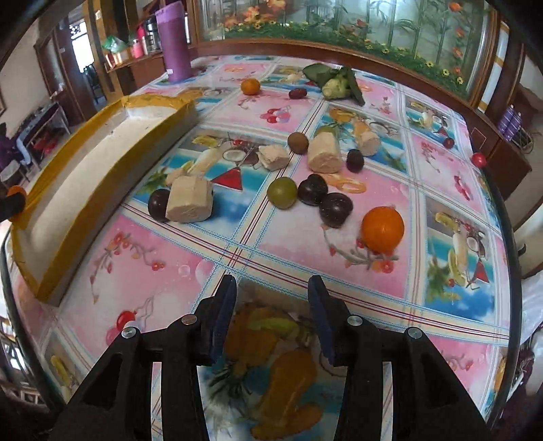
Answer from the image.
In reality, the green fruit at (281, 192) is 2.5cm wide.
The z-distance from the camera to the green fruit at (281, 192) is 16.0cm.
